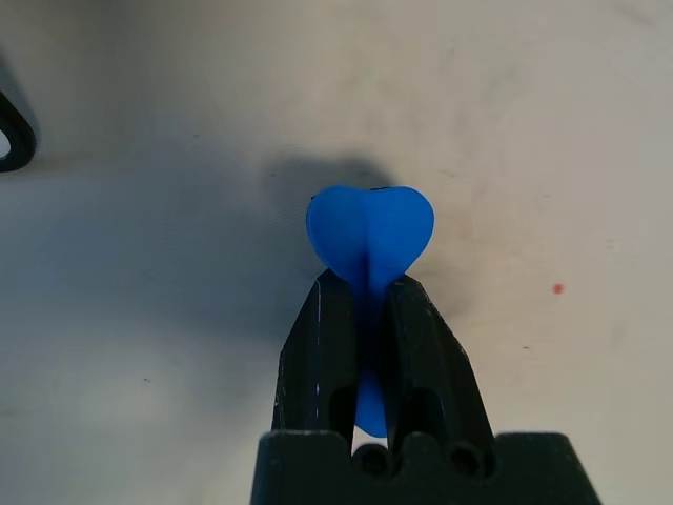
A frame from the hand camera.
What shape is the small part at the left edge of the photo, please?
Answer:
A rounded black loop
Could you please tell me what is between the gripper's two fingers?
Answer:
A soft-looking blue object
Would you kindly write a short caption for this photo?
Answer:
Robot gripper pinching a blue object
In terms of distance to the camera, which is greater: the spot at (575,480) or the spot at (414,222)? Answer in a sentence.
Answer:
The spot at (414,222) is the farther one.
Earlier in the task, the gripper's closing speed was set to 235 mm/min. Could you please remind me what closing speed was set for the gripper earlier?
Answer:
The gripper's closing speed was set to 235 mm/min.
